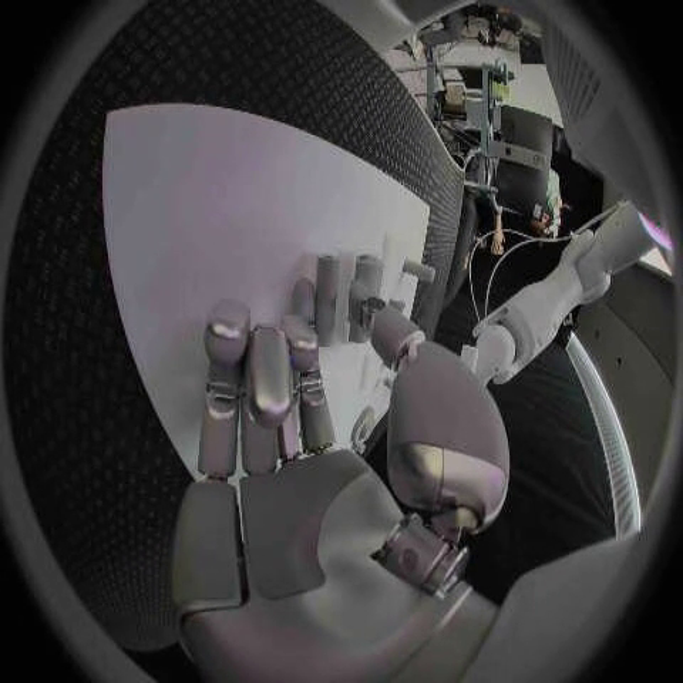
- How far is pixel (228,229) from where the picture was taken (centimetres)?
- 8.6 centimetres or so.
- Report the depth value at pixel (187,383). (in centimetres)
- It's 9.2 centimetres away.
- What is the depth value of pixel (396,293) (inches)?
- 10.4 inches.
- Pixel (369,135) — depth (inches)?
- The camera is 5.4 inches from pixel (369,135).
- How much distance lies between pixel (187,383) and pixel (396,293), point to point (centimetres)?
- Roughly 25.5 centimetres.
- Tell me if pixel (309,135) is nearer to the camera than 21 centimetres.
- Yes.
